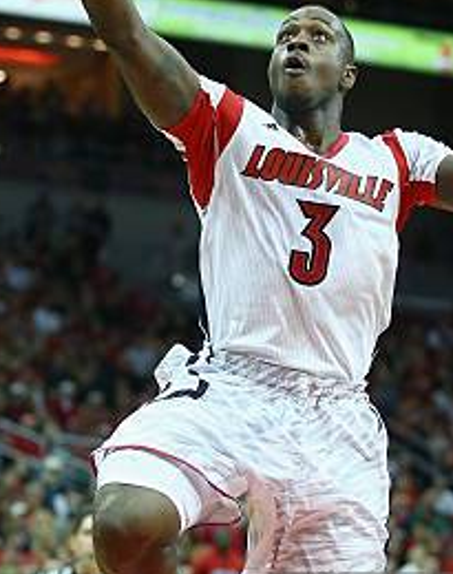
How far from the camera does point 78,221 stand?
32.7 metres

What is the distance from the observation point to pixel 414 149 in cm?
726

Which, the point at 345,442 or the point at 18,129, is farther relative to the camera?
the point at 18,129

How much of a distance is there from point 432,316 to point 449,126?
6.86m

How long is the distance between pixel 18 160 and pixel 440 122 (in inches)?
393

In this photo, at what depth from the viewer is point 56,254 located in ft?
102

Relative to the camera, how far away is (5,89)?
35670mm

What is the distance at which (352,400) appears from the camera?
22.4ft

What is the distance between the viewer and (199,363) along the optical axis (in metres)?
6.83

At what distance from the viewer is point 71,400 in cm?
2571

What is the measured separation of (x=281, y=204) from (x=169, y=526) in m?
1.19

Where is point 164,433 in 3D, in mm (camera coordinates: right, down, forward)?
(-185, 439, 6465)

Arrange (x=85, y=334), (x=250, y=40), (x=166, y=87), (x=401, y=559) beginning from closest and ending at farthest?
1. (x=166, y=87)
2. (x=401, y=559)
3. (x=85, y=334)
4. (x=250, y=40)

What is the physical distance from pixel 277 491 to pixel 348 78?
1.40m

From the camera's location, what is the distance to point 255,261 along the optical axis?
6786 mm

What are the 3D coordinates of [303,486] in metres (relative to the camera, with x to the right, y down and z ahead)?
(0.24, 0.61, 6.63)

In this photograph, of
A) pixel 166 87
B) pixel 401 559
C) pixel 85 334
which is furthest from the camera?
pixel 85 334

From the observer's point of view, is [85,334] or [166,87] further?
[85,334]

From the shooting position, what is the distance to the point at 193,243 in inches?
1327

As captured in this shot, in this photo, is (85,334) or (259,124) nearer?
(259,124)

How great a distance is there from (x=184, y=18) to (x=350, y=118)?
7078 millimetres

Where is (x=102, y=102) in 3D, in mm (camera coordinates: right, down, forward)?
(-2163, -3223, 38231)

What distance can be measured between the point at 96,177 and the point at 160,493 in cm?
2714
